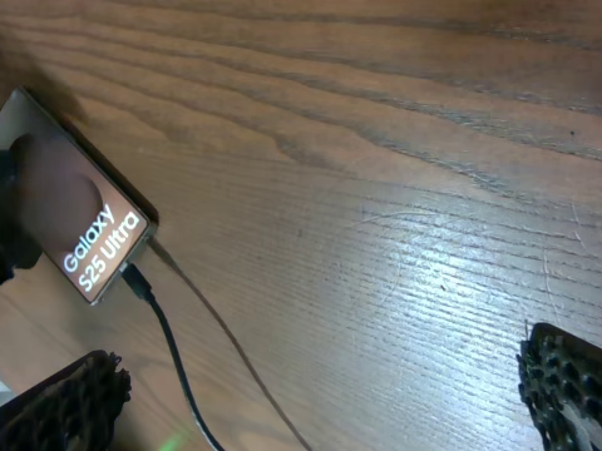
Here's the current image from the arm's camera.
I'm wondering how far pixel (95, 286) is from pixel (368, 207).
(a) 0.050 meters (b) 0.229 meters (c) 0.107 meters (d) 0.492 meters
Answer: b
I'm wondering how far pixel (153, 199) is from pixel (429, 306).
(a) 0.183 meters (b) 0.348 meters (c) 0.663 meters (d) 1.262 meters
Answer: a
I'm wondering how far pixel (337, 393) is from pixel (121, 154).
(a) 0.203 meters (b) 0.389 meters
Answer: a
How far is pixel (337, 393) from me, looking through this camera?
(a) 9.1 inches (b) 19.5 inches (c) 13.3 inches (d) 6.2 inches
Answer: a
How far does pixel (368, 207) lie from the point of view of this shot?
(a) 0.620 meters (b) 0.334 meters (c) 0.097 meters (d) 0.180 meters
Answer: d
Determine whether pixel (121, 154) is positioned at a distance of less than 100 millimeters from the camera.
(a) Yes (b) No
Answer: b
